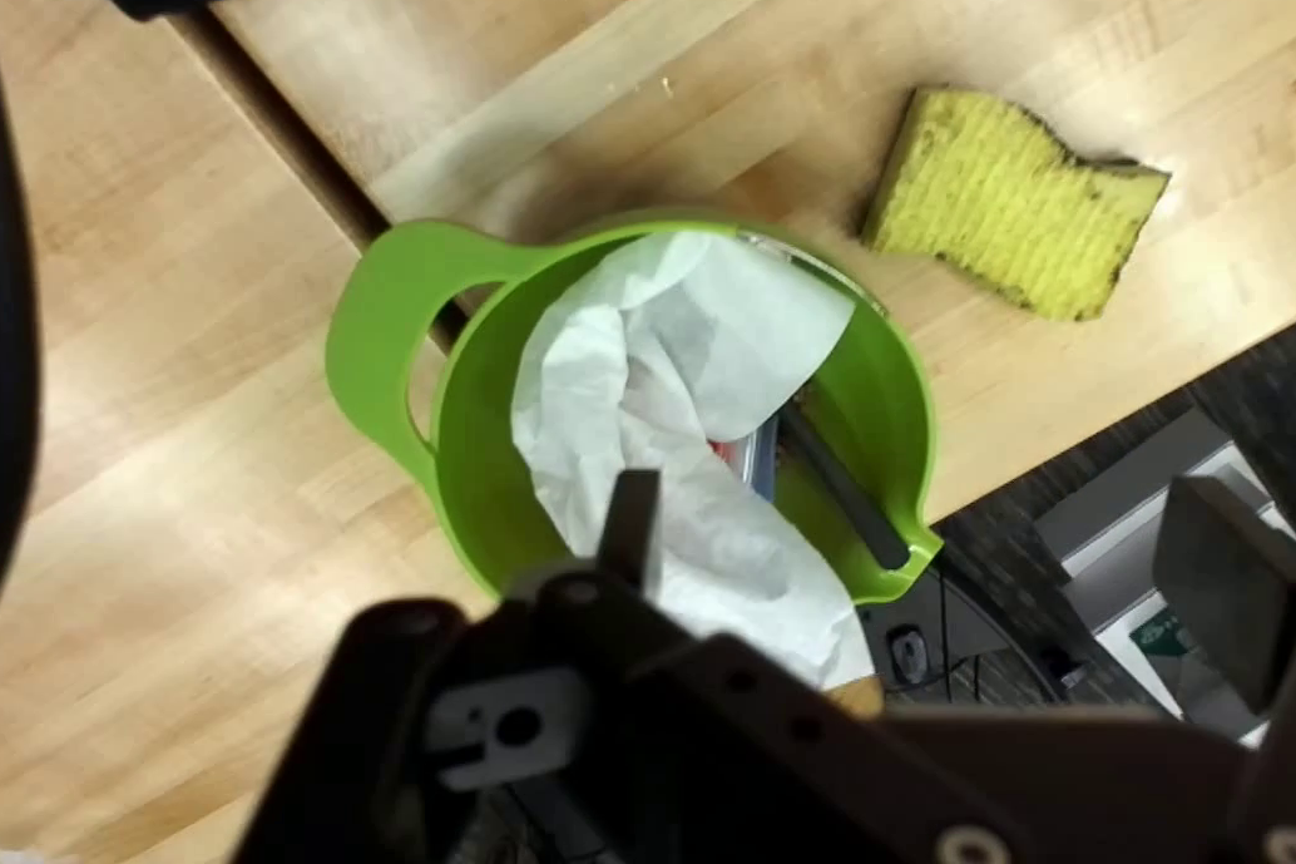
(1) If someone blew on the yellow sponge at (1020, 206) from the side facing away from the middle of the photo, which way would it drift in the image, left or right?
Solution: left
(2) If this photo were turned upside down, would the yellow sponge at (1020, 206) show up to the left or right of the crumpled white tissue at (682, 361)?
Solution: left
